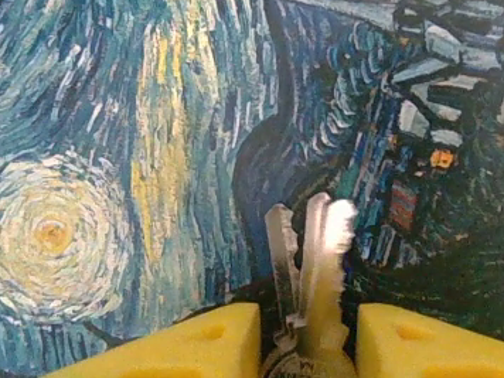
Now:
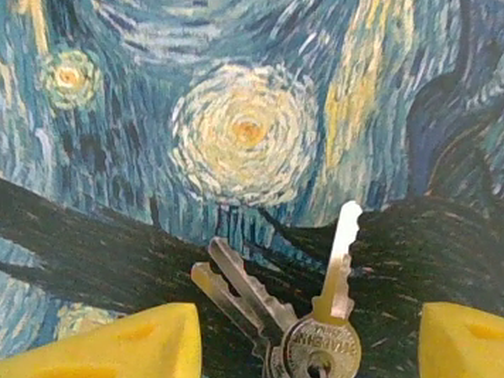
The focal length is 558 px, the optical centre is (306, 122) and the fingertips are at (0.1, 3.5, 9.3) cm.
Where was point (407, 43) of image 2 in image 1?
[212, 90]
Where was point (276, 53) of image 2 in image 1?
[62, 137]
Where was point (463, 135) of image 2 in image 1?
[307, 192]
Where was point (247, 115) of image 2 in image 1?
[46, 217]
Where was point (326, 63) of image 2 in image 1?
[121, 136]
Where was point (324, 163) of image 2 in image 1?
[146, 257]
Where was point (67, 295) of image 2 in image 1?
out of view
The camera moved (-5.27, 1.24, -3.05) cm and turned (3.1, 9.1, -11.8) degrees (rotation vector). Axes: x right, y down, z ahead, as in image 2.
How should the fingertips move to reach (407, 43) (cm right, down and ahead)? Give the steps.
Same point in image 1: (212, 90)
Lens distortion: small
Without the rotation = (212, 90) rotated by (-3.1, -9.1, 11.8) degrees = (124, 91)
Disparity in x = 124 - 407 = -283 px
Pixels from centre = 124 - 306 = -182 px
Depth = (focal length * move right - pixels from centre * move ahead) / disparity = (558 * (-5.27) - (-182) * (-3.05)) / (-283) = (-2940.66 - 555.1) / (-283) = -3495.76 / (-283) = 12.4 cm
Right of the camera = (x - centre x) * depth / focal length = (407 - 306) * 12.4 / 558 = 2.2 cm
Down from the camera = (y - centre y) * depth / focal length = (43 - 122) * 12.4 / 558 = -1.8 cm
From the fingertips = (right, down, depth) - fingertips = (2.2, -1.8, 12.4) - (0.1, 3.5, 9.3) = (2.1, -5.3, 3.1) cm
Between the fingers? no
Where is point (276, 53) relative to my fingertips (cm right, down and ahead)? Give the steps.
Same point in image 1: (62, 137)
Lens distortion: small
Without the rotation = (62, 137) rotated by (-3.1, -9.1, 11.8) degrees = (-53, 105)
Disparity in x = -53 - 276 = -329 px
Pixels from centre = -53 - 306 = -359 px
Depth = (focal length * move right - pixels from centre * move ahead) / disparity = (558 * (-5.27) - (-359) * (-3.05)) / (-329) = (-2940.66 - 1094.95) / (-329) = -4035.61 / (-329) = 12.3 cm
Right of the camera = (x - centre x) * depth / focal length = (276 - 306) * 12.3 / 558 = -0.7 cm
Down from the camera = (y - centre y) * depth / focal length = (53 - 122) * 12.3 / 558 = -1.5 cm
From the fingertips = (right, down, depth) - fingertips = (-0.7, -1.5, 12.3) - (0.1, 3.5, 9.3) = (-0.8, -5.0, 3.0) cm
Between the fingers? no
